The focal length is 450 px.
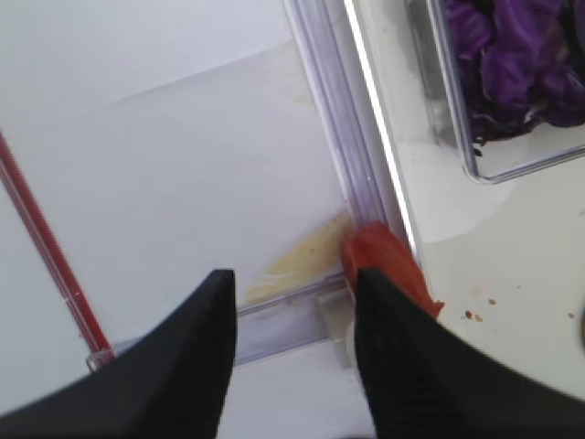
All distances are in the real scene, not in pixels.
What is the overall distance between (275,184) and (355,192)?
4.3 cm

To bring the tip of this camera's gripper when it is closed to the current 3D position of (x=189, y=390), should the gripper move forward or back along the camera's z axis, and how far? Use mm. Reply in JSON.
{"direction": "back", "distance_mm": 48}

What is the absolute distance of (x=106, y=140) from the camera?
0.741 ft

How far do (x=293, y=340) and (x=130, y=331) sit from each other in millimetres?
94

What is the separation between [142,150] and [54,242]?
0.070 meters

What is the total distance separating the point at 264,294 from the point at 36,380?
0.143 m

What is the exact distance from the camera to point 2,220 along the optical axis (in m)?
0.235

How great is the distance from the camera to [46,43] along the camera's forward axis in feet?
0.694

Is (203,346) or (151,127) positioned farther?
(151,127)

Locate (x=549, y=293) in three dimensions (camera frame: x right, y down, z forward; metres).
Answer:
(0.150, 0.055, 0.264)

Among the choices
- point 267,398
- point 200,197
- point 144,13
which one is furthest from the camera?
point 267,398

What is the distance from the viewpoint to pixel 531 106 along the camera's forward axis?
0.673 feet

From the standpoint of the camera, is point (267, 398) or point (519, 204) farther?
point (267, 398)

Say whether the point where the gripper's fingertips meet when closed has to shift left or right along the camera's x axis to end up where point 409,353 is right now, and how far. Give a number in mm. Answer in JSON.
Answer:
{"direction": "right", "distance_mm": 19}

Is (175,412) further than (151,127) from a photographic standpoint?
No

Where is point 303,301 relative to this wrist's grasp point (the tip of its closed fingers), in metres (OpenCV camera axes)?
(0.005, 0.031, 0.136)

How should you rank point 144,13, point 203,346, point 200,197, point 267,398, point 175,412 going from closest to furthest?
point 175,412 < point 203,346 < point 144,13 < point 200,197 < point 267,398

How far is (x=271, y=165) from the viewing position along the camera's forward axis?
0.768 feet

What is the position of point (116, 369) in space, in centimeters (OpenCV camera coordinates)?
(-2.8, 2.7, 7.2)

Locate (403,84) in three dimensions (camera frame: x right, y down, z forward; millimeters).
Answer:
(55, -57, 226)

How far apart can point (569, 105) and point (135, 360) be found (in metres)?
0.209

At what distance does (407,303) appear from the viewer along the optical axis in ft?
0.314

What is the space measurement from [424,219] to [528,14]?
109 mm

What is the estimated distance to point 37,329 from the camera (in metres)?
0.253

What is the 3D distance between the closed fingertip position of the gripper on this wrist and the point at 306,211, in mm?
123

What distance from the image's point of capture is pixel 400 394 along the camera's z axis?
0.080m

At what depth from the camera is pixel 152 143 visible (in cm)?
22.7
